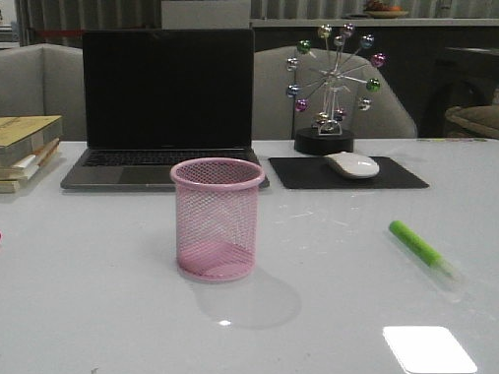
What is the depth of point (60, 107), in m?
1.233
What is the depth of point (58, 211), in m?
0.639
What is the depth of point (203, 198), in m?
0.429
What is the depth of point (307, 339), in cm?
38.6
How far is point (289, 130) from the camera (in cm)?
113.6
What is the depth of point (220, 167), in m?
0.498
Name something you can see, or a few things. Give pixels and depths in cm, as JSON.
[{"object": "green highlighter pen", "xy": [400, 230], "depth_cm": 53.5}, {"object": "grey laptop computer", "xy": [157, 100], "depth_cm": 86.9}, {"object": "ferris wheel desk toy", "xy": [326, 138], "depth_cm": 86.8}, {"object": "white computer mouse", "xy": [352, 164], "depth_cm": 73.3}, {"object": "pink mesh pen holder", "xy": [217, 198], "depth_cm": 42.7}, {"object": "middle white book", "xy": [25, 168], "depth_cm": 70.5}]
